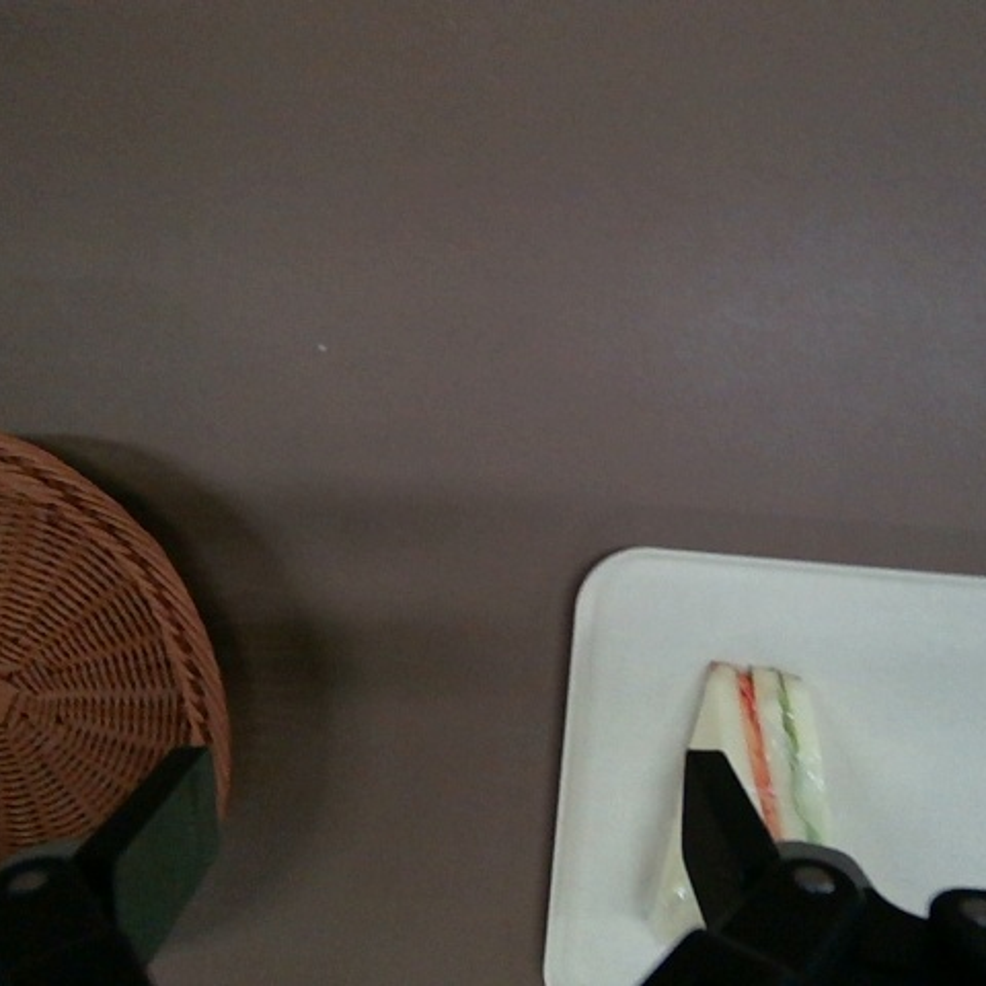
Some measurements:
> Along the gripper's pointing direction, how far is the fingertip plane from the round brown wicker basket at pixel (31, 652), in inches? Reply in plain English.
The remaining forward travel before the fingers are even with the round brown wicker basket at pixel (31, 652) is 9.5 inches.
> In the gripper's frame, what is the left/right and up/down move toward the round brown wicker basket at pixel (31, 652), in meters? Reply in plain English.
The in-plane displacement from the gripper axis to the round brown wicker basket at pixel (31, 652) amounts to 0.238 meters left and 0.065 meters down.
